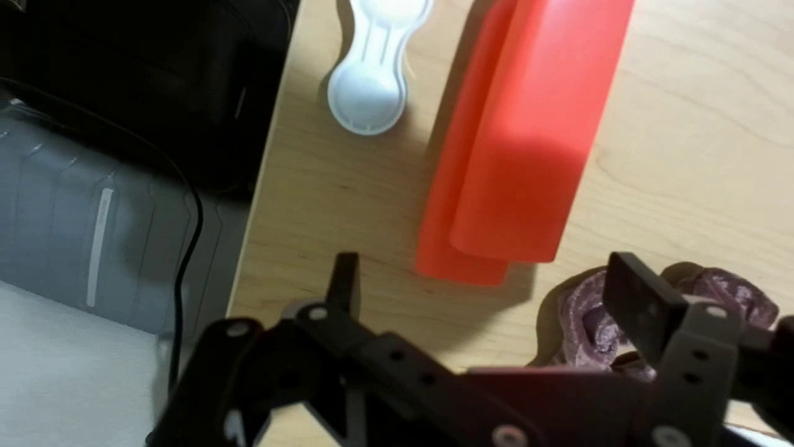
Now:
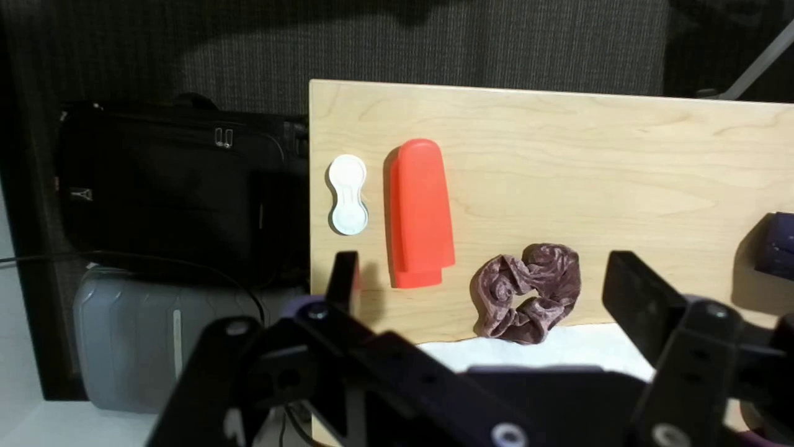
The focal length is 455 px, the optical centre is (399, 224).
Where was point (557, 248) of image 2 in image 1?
[744, 287]
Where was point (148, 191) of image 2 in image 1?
[101, 23]
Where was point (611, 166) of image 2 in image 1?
out of view
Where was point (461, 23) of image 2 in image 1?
out of view
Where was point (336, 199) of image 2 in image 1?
[349, 45]
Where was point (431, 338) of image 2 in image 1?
hidden
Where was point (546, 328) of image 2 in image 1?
hidden
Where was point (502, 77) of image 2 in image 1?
hidden
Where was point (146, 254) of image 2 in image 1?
[81, 107]
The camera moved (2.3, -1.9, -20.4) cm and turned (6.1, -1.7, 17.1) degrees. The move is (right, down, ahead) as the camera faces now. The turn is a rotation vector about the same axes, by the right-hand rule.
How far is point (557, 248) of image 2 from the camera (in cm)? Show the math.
Same point in image 1: (744, 287)
Lens distortion: small
With the camera's turn undone = (744, 287) rotated by (-6.1, 1.7, -17.1) degrees = (779, 228)
Disparity in x = 779 − 557 = 222 px
Pixels from centre = 779 − 399 = 380 px
Depth = (focal length × move right − pixels from centre × move ahead) ÷ disparity = (455 × 2.3 − 380 × (-20.4)) ÷ 222 = (1046.5 − (-7752)) ÷ 222 = 8798.5 ÷ 222 = 39.6 cm
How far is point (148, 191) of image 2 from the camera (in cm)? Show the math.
Same point in image 1: (101, 23)
Lens distortion: small
With the camera's turn undone = (101, 23) rotated by (-6.1, 1.7, -17.1) degrees = (92, 169)
Disparity in x = 92 − 148 = -56 px
Pixels from centre = 92 − 399 = -307 px
Depth = (focal length × move right − pixels from centre × move ahead) ÷ disparity = (455 × 2.3 − (-307) × (-20.4)) ÷ (-56) = (1046.5 − 6262.8) ÷ (-56) = -5216.3 ÷ (-56) = 93.1 cm
